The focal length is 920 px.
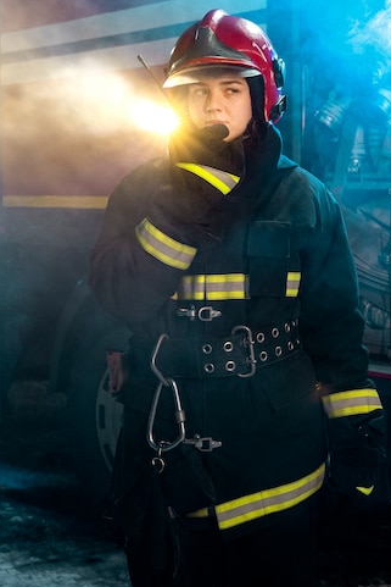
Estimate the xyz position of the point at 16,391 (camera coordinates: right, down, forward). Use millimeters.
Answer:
(-925, 503, 4775)

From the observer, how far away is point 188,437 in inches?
77.9

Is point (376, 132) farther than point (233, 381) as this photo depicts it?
Yes

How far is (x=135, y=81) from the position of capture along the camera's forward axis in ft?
12.6

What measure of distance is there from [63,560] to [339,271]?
6.69 ft

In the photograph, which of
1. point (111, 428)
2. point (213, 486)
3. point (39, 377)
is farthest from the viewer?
point (39, 377)

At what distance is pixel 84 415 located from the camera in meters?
4.07

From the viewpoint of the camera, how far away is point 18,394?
15.7 feet

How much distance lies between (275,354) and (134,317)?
0.32 meters

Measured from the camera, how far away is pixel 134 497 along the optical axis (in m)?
2.02

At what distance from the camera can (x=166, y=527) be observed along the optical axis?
6.37 ft

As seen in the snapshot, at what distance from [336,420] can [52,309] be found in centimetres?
259

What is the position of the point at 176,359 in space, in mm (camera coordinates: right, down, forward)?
(-42, 142, 1993)

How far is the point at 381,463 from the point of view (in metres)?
2.08

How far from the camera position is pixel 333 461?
82.7 inches

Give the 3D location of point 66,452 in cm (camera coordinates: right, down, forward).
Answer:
(-71, 88, 512)

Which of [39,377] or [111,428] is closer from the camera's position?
[111,428]

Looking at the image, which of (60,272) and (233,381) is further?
(60,272)

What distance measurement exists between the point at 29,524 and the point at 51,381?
2.07 ft

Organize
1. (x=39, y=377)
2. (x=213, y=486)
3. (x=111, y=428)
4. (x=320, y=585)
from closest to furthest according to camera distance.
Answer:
(x=213, y=486) < (x=320, y=585) < (x=111, y=428) < (x=39, y=377)

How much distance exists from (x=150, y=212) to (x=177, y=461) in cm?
54

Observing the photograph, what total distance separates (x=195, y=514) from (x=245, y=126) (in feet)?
2.80

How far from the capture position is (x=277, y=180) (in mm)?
2052
